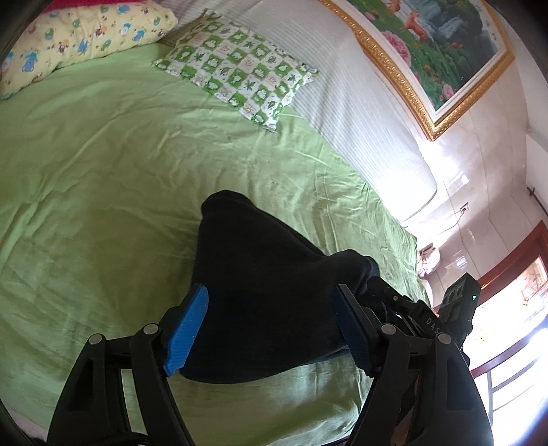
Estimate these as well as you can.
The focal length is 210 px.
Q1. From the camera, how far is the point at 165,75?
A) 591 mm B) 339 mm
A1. B) 339 mm

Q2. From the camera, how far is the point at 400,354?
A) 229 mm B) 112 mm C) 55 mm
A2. C) 55 mm

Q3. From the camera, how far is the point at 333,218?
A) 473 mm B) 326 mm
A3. A) 473 mm

